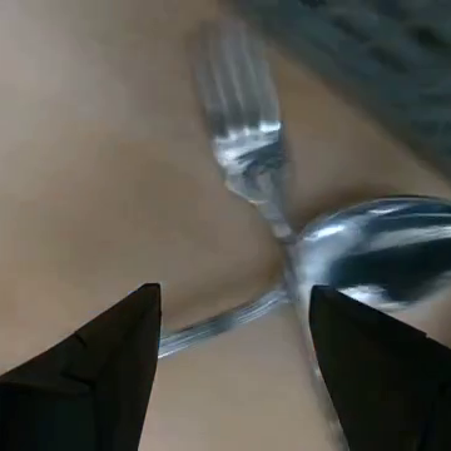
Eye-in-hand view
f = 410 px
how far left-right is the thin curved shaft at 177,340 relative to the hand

0.7 inches to the left

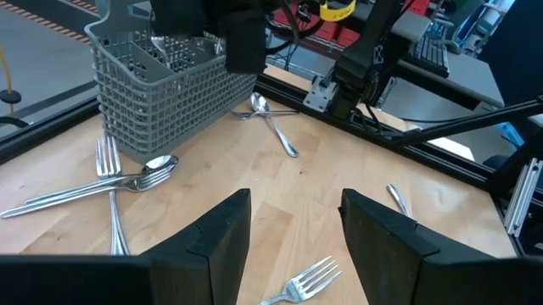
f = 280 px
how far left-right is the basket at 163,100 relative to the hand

5.9 inches to the left

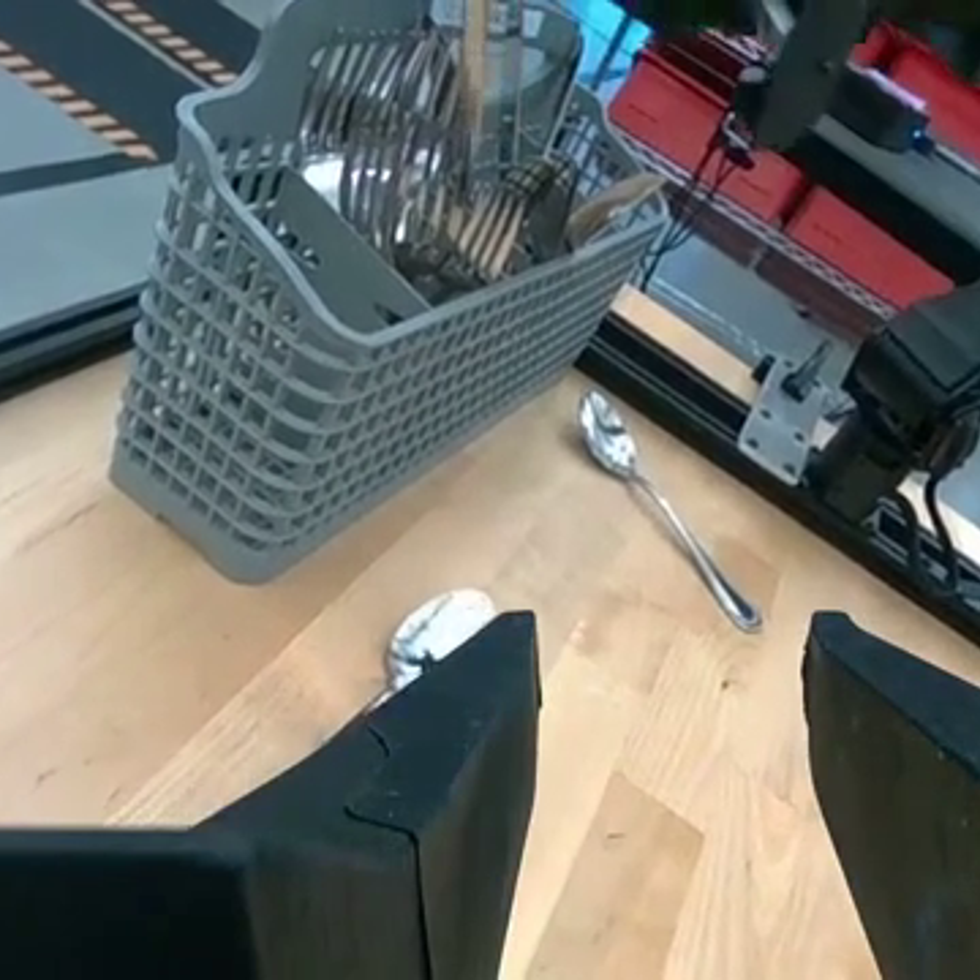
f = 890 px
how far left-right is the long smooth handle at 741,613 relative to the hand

3.0 inches to the right

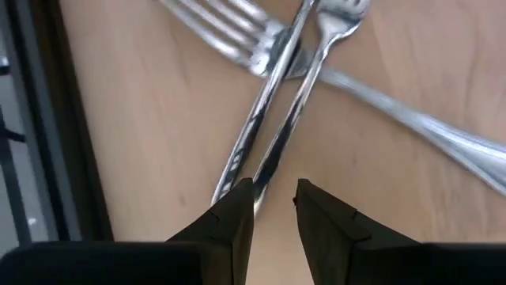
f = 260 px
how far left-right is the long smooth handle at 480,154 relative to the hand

3.4 inches to the right

